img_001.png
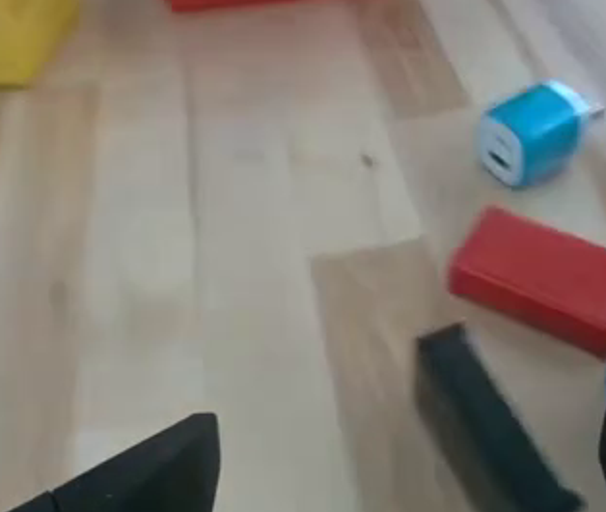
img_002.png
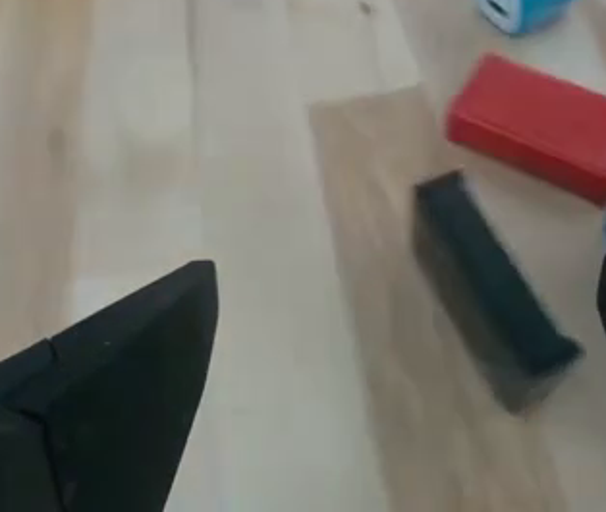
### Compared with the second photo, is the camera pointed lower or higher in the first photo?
higher

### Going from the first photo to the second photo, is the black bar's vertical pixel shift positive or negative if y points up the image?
positive

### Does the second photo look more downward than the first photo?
yes

